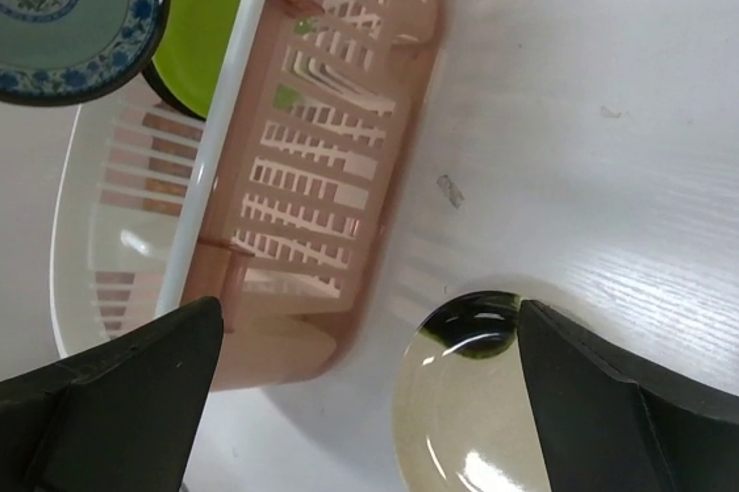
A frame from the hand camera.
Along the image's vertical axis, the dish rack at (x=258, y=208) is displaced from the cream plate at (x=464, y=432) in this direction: up.
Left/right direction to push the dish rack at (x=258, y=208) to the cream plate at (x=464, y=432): right.
